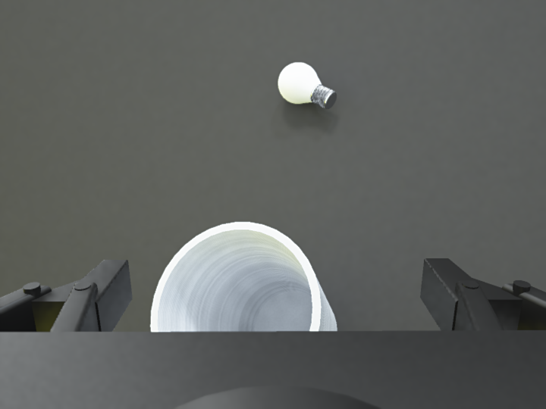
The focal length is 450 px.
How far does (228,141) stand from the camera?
30.1cm

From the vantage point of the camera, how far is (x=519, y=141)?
0.24 metres

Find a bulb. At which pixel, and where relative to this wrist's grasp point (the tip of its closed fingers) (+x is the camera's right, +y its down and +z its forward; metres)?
(304,86), offset (0.018, -0.099, 0.114)

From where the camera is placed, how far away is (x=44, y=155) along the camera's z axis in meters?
0.35

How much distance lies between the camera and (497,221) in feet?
0.75

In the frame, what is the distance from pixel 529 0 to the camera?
0.875 feet

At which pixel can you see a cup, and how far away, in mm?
(240, 285), 222 mm

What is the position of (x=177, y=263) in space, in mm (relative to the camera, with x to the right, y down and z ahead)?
(-39, 24, 182)

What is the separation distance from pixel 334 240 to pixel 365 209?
2.5cm

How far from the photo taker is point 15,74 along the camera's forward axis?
40.3cm

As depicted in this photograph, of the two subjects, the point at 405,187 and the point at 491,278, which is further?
the point at 405,187

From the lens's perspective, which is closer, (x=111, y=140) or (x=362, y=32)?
(x=362, y=32)

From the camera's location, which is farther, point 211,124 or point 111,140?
point 111,140

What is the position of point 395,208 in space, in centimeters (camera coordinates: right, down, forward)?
(6.8, 0.2, 24.8)

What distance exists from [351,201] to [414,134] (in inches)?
2.12

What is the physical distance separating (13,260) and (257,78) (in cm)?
22.1

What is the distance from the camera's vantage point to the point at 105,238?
0.30m

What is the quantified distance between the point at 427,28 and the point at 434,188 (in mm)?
110

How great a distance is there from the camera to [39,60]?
39.9 cm
